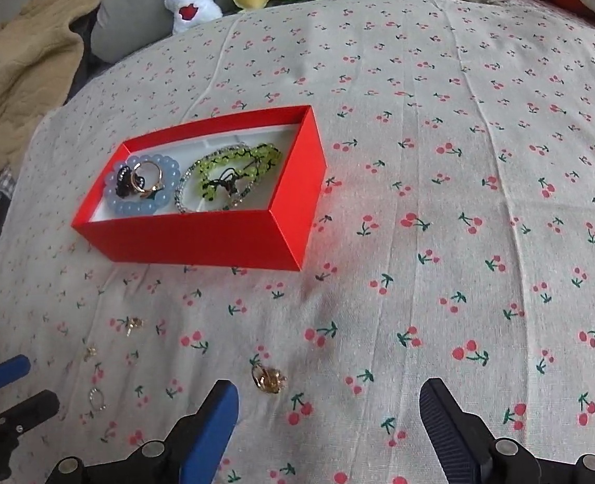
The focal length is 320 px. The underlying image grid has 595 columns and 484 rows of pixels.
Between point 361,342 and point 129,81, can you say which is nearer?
point 361,342

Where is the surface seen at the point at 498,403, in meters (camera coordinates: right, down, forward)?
(0.097, 0.074, 0.118)

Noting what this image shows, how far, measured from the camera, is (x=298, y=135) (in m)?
0.178

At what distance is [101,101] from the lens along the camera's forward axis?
45.6 centimetres

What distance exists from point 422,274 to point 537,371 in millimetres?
83

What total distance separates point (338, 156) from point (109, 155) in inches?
11.55

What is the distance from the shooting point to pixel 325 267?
186 millimetres

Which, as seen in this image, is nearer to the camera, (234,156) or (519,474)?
(519,474)

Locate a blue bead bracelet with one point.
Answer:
(140, 206)

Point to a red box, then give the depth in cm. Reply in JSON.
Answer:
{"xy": [203, 242], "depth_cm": 18.8}

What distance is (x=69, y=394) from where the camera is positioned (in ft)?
0.606

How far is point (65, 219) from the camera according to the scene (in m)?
0.311

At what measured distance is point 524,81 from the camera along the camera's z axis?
25.3 cm

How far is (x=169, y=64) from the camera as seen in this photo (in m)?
0.416

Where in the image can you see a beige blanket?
[10,86]

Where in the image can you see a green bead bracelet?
(235, 164)

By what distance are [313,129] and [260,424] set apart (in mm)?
179

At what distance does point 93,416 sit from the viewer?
17.0 cm

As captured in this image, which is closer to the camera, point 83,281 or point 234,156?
point 234,156

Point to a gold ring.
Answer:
[269,378]

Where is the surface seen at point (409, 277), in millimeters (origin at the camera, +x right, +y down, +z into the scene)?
(61, 18, 167)

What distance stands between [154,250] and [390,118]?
0.675 ft
